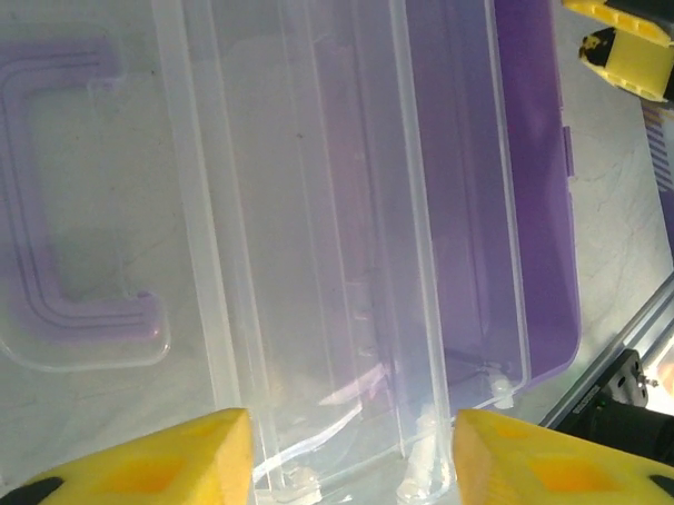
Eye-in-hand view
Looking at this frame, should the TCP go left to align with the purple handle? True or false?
True
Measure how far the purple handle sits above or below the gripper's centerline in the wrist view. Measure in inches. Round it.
Up by 3 inches
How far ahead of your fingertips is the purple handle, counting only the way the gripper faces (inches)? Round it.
5 inches
